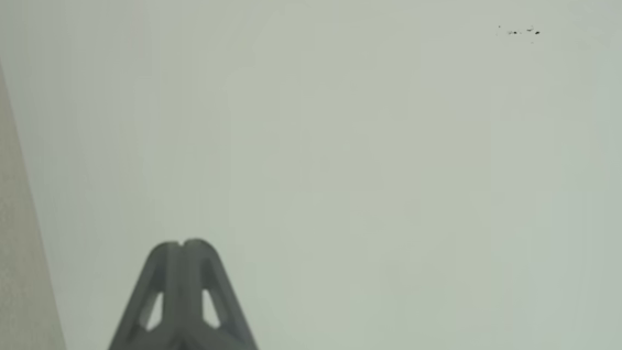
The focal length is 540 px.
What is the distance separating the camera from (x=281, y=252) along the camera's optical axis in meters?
0.751

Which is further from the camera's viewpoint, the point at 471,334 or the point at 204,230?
the point at 471,334

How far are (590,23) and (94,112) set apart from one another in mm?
556

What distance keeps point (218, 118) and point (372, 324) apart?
1.387 ft

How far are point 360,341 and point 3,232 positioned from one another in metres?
0.657

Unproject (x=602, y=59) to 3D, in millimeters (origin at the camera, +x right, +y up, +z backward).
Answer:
(322, 128, -678)

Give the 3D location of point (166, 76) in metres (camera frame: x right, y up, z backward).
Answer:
(-0.162, 0.112, -0.595)

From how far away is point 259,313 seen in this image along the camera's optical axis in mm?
797

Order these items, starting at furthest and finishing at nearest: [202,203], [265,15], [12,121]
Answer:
[202,203] → [265,15] → [12,121]

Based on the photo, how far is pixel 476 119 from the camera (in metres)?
0.692

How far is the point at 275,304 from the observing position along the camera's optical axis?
2.622 ft

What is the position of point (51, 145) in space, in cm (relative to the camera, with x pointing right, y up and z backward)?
(-31.2, 3.8, -60.9)

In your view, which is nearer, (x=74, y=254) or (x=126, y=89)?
(x=126, y=89)

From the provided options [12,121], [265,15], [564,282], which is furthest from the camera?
[564,282]

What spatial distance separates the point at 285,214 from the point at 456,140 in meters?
0.227

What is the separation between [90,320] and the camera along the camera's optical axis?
0.761 metres

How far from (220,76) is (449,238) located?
0.392 m

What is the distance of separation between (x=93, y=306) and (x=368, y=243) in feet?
1.350

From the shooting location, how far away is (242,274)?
0.750 meters

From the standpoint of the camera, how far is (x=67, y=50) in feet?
1.832

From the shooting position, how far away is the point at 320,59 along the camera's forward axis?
0.618 meters

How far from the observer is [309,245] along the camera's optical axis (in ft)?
2.470

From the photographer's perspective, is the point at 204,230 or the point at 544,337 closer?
the point at 204,230
